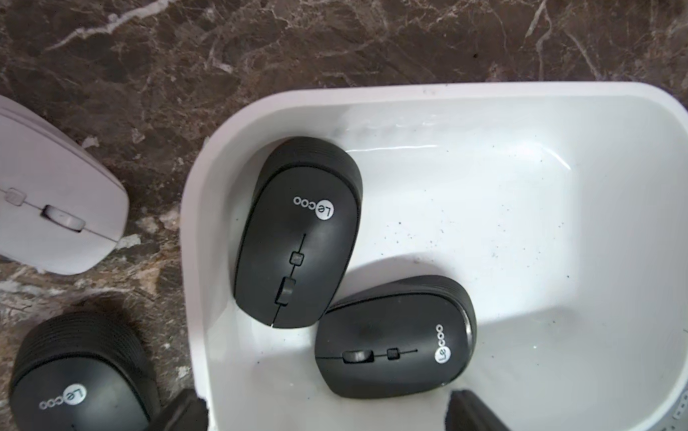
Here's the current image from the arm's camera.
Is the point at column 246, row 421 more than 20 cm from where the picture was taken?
no
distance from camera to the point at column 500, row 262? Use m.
roughly 0.225 m
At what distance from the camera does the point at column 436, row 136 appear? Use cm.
roughly 20.6 cm
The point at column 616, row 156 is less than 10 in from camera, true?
yes
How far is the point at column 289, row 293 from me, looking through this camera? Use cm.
roughly 17.3 cm
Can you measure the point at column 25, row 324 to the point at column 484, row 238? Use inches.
roughly 10.6 in
